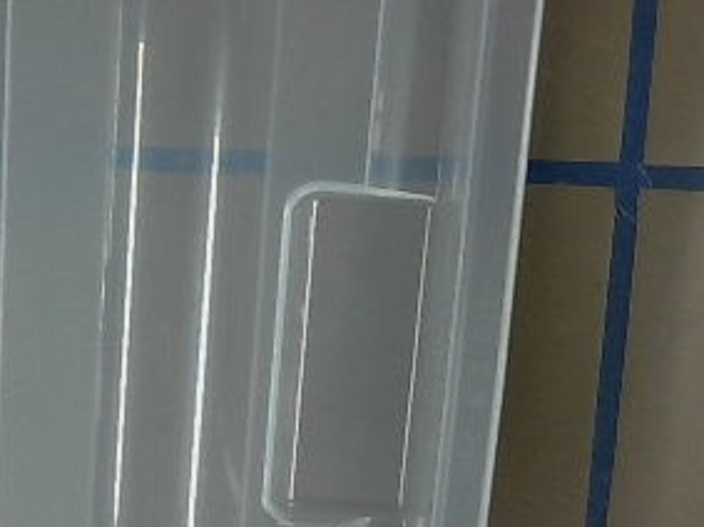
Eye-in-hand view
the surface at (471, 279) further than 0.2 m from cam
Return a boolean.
True
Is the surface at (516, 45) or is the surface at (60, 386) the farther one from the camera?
The surface at (60, 386)
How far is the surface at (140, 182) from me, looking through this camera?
0.405 m
